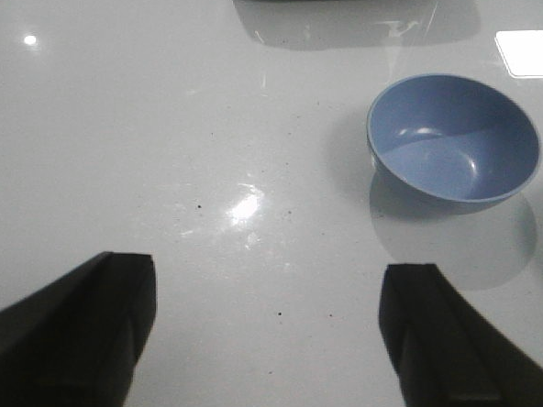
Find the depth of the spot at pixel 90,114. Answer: 17.8 inches.
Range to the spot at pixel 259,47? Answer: 19.8 inches.
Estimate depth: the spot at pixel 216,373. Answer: 12.5 inches.
